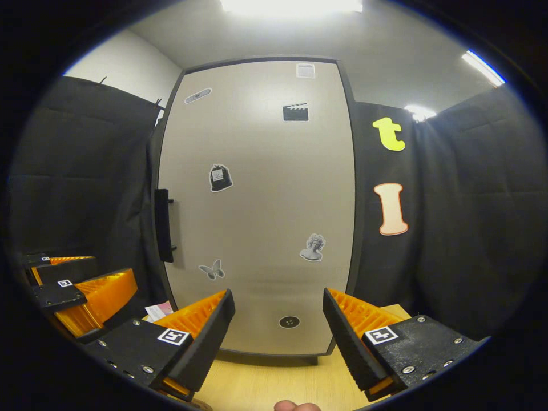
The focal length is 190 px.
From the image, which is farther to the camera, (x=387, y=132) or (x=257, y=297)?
(x=387, y=132)

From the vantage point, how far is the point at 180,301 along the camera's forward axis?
0.307 metres

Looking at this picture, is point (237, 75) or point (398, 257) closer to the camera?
point (237, 75)

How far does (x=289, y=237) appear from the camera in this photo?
10.96 inches

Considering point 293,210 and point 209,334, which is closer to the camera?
point 209,334

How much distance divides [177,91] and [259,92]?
0.207 metres

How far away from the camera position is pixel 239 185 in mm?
286

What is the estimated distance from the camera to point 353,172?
261 millimetres

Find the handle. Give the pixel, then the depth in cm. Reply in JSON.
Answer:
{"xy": [163, 225], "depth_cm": 27.1}

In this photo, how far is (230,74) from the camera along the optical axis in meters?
0.288

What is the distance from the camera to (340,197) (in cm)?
26.5

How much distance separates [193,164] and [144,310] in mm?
974

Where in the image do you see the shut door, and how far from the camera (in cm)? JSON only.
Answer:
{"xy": [260, 205], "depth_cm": 28.3}

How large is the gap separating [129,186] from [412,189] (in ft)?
5.033

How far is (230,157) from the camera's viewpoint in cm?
28.7

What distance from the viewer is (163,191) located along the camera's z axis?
10.48 inches

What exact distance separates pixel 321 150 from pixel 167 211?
0.276 metres

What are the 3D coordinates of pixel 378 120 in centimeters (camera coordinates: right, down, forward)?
(77.5, -73.0, 107.8)

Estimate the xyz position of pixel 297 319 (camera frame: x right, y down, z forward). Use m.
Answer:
(0.042, 0.245, 0.282)
